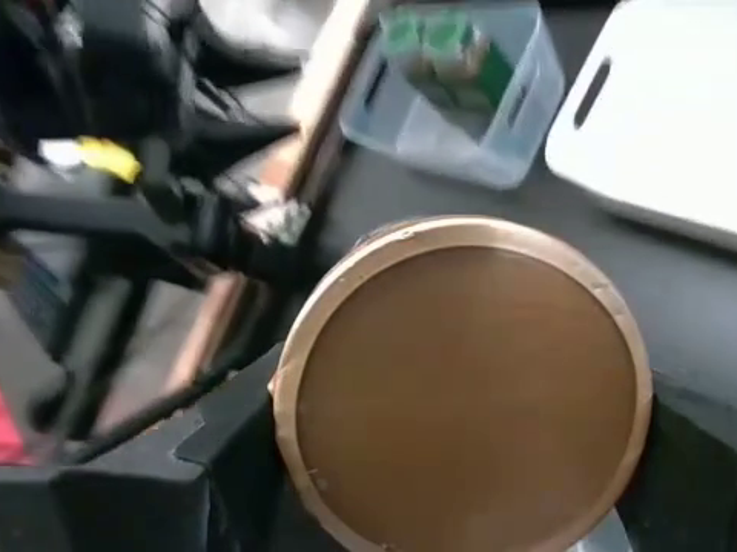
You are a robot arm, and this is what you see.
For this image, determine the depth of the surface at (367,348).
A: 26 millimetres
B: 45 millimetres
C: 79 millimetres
C
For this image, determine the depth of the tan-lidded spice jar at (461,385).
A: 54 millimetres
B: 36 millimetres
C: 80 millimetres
C
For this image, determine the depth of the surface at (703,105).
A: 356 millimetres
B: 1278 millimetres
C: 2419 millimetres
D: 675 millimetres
A
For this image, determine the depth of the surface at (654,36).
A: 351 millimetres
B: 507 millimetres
A
